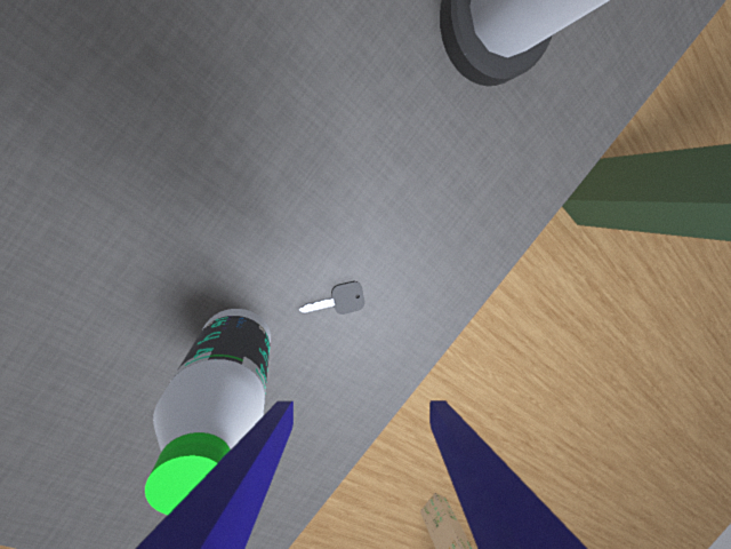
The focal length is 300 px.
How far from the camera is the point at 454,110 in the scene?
0.25 m

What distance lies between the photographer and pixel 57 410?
0.760ft

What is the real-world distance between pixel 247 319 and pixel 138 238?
9.5cm

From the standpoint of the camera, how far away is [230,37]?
0.20 m

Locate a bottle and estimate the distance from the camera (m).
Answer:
[209,404], 0.146 m

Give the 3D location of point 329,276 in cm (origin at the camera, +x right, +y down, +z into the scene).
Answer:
(-3.1, 0.1, 25.9)

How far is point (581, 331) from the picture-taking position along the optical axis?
5.385 feet

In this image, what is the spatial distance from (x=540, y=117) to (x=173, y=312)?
349 millimetres

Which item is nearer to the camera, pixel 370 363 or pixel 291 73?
pixel 291 73

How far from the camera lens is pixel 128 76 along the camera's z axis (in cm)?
19.4

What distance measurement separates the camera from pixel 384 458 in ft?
4.99

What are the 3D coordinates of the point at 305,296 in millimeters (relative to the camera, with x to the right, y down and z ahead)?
(-51, 19, 258)

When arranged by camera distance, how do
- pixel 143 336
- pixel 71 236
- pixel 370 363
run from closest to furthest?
pixel 71 236 → pixel 143 336 → pixel 370 363

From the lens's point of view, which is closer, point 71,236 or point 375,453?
point 71,236

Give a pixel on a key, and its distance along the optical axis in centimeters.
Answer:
[340, 299], 26.2 centimeters

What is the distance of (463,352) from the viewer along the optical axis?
58.27 inches

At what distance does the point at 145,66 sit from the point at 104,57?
2.2 centimetres

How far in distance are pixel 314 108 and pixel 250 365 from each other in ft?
0.60

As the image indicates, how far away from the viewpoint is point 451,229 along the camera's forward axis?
27.6cm
